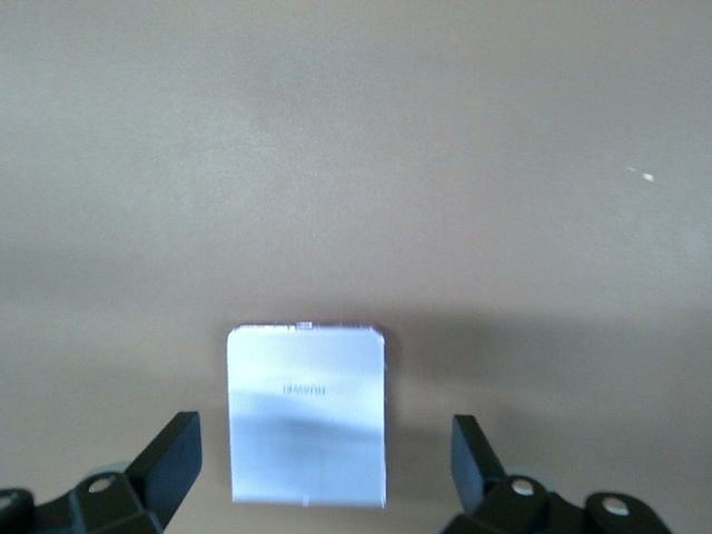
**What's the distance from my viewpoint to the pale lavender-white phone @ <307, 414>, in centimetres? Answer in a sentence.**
The depth is 19.8 centimeters.

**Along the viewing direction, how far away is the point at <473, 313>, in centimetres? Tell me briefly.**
Around 21.5 centimeters.

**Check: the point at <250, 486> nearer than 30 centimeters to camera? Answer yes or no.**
Yes

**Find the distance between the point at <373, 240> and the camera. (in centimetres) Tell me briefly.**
21.5 centimeters, roughly.

